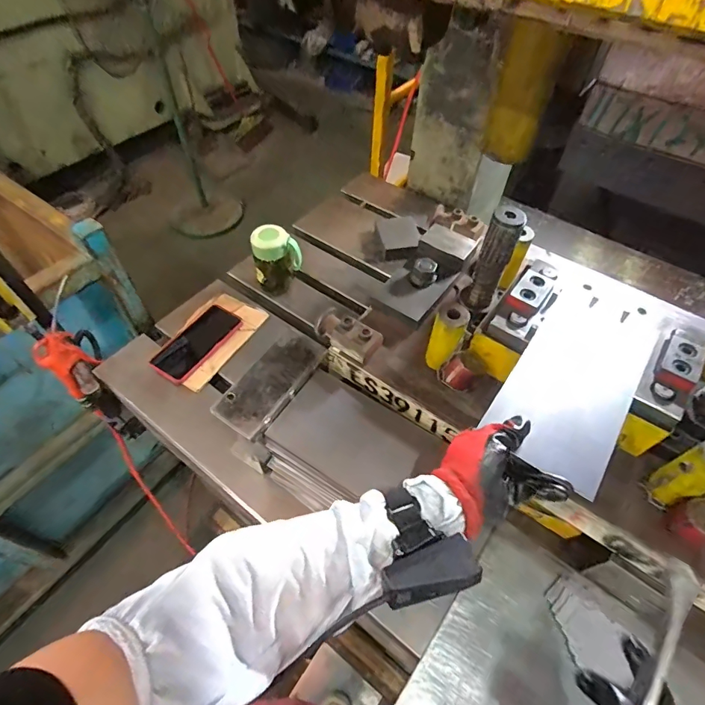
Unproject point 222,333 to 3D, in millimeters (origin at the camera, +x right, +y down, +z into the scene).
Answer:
(-243, -36, 785)

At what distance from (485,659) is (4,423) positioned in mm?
1066

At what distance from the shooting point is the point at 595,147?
0.330m

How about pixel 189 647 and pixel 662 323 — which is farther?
pixel 662 323

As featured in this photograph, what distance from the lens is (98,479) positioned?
51.19 inches

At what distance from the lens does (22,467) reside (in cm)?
103.6

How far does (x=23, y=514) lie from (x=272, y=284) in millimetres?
937

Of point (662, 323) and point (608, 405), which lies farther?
point (662, 323)

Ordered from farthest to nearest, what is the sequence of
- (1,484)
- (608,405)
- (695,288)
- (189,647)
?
(695,288) → (1,484) → (608,405) → (189,647)

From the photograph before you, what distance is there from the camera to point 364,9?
31.1 cm

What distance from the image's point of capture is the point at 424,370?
1.870 feet

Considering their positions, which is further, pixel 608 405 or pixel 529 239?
pixel 529 239

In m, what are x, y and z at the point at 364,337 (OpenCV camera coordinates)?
(0.016, -0.020, 0.561)

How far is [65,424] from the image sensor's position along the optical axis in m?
1.080

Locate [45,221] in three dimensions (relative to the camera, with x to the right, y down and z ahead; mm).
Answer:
(-750, -321, 1029)

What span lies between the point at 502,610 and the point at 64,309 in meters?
0.993

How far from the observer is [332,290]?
89.1 centimetres

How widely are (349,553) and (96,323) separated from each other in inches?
36.79

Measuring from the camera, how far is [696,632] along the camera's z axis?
51.6cm

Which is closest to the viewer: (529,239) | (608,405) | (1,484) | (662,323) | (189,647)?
(189,647)

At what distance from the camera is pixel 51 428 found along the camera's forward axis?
105.4cm

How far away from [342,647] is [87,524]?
910 mm

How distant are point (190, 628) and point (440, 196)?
100.4cm
